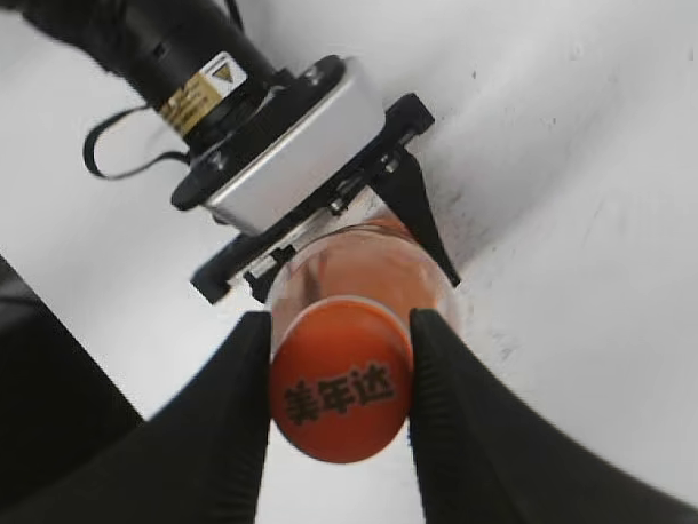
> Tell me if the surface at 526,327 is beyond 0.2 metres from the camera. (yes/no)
Yes.
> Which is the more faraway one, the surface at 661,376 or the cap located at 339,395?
surface at 661,376
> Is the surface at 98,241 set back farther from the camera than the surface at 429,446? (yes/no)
Yes.
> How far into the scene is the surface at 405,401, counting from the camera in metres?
0.102
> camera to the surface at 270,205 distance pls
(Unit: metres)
0.183
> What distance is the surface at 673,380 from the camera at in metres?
0.323
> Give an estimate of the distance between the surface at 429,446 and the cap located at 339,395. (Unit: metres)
0.018
